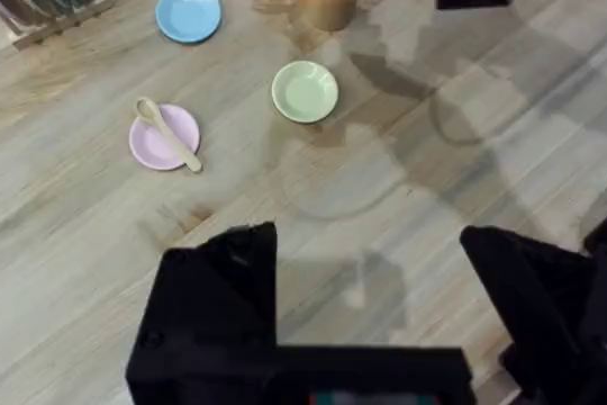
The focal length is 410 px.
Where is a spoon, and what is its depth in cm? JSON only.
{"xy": [147, 108], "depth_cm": 47.1}
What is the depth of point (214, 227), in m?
0.459
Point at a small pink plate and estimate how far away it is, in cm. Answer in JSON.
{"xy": [152, 152], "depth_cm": 47.0}
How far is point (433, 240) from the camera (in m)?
0.469
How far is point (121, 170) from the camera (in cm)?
46.8
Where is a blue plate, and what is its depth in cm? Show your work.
Pixel: (187, 17)
Opposite edges: (156, 21), (220, 21)
Span in pixels = 220 - 156 = 64 px
Real span ≈ 7.8 cm
Depth = focal length · real span / span in pixels = 410 · 7.8 / 64 = 50.0 cm
